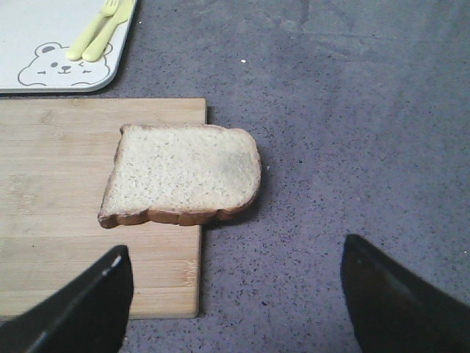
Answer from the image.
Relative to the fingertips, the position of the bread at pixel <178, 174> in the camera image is higher.
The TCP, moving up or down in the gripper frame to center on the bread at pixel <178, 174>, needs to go 5.0 cm down.
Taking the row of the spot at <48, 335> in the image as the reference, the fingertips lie above it.
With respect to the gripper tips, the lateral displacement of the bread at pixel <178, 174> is 5.4 cm to the left.
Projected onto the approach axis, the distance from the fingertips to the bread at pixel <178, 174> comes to 20.8 cm.
